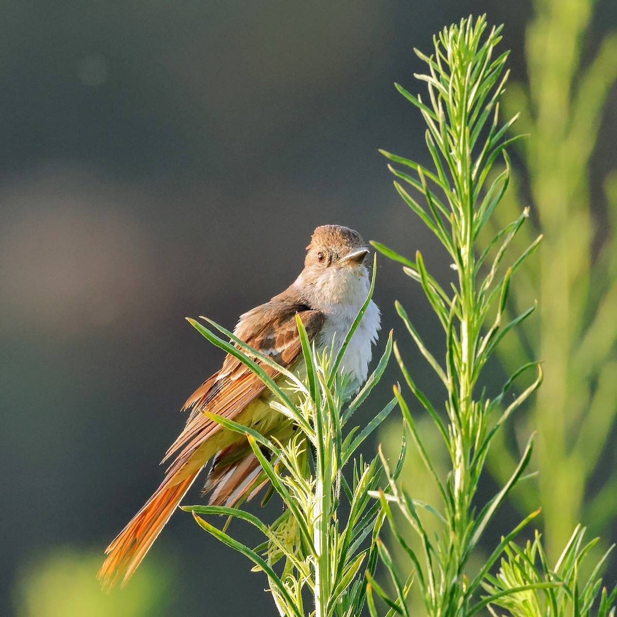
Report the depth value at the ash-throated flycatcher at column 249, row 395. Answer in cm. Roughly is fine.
I'd estimate 50 cm.

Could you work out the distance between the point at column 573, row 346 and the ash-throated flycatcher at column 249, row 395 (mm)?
Approximately 201 mm.

